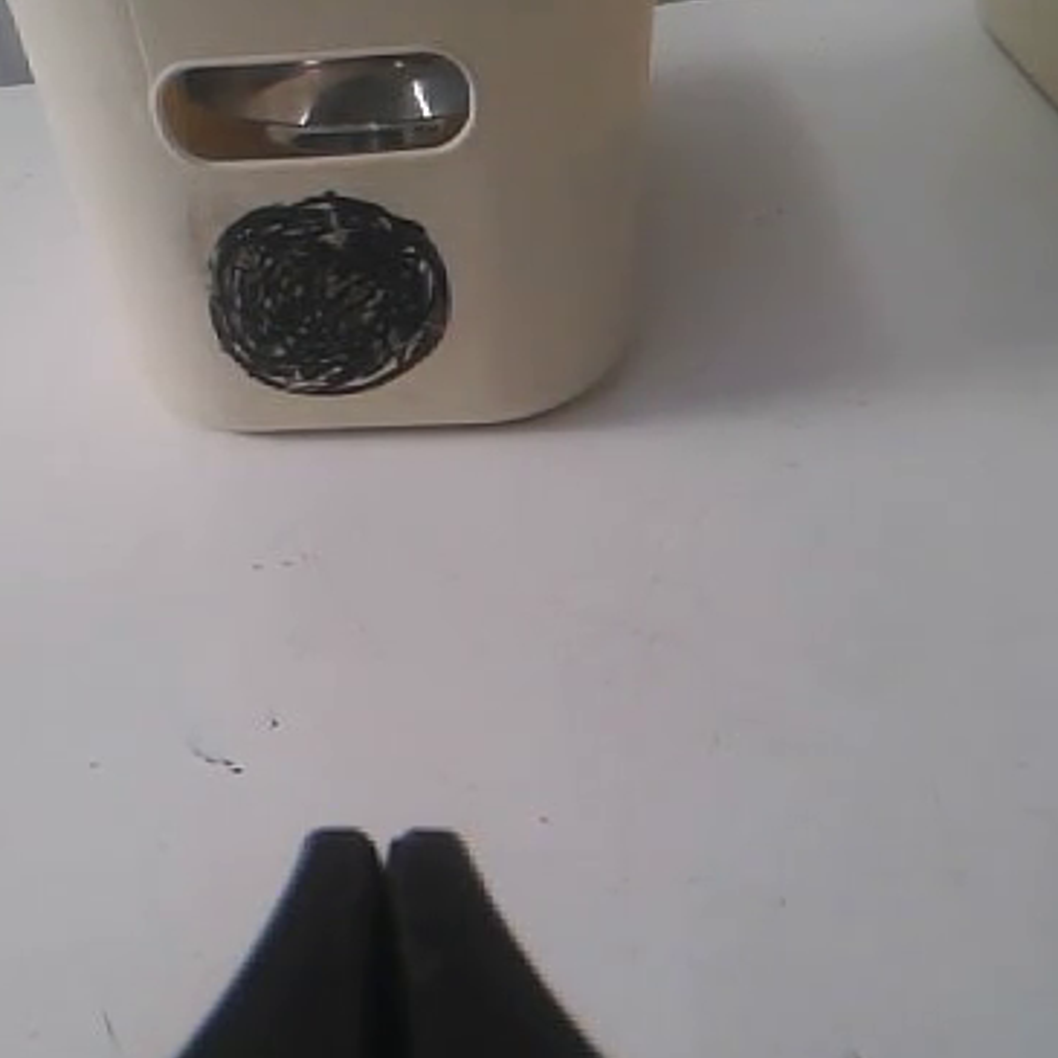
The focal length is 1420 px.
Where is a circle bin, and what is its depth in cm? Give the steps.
Pixel: (352, 166)
Endpoints: (71, 176), (639, 176)
Span in pixels = 639 - 71 = 568 px
Physical span ≈ 15.4 cm
Distance = focal length · physical span / span in pixels = 1420 · 15.4 / 568 = 38.5 cm
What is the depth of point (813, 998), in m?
0.267
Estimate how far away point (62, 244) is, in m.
0.553
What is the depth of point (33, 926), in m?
0.301
